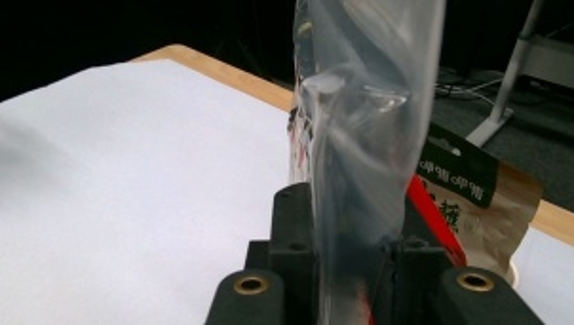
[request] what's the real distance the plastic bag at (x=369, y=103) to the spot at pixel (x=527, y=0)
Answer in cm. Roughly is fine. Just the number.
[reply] 213
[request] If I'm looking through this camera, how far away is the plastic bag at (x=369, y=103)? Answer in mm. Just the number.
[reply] 71
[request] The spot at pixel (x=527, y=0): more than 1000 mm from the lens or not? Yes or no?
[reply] yes
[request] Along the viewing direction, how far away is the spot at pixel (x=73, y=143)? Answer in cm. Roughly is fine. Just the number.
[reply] 54
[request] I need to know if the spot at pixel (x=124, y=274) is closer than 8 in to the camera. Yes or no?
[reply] no
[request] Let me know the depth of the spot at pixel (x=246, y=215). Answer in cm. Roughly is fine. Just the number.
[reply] 44
